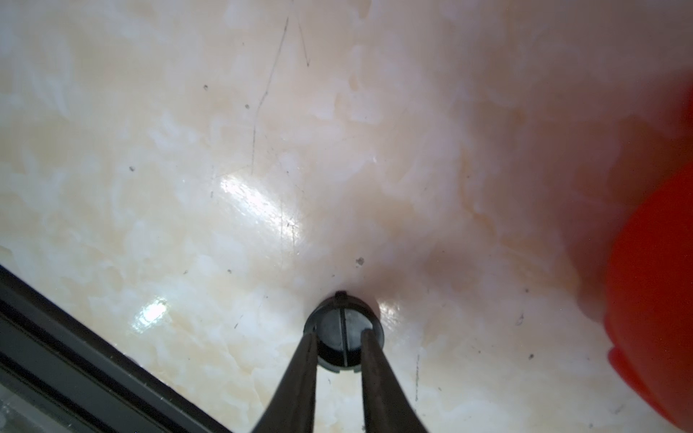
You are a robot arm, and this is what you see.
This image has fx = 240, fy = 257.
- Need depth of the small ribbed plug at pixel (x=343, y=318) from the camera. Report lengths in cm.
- 10.8 cm from the camera.
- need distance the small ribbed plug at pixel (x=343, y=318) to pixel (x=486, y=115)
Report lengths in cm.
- I get 9.6 cm.
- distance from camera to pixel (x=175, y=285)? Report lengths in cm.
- Maybe 11.6 cm.
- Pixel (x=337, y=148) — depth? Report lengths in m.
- About 0.098 m from the camera.
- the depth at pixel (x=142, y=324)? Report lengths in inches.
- About 4.8 in from the camera.
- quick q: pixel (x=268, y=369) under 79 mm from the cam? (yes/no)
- No
